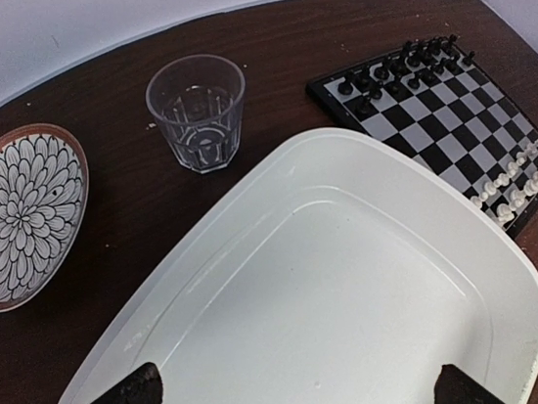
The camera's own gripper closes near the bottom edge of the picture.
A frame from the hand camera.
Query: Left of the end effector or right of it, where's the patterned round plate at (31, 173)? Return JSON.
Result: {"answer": "left"}
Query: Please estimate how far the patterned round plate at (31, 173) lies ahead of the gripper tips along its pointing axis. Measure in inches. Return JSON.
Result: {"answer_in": 8.4}
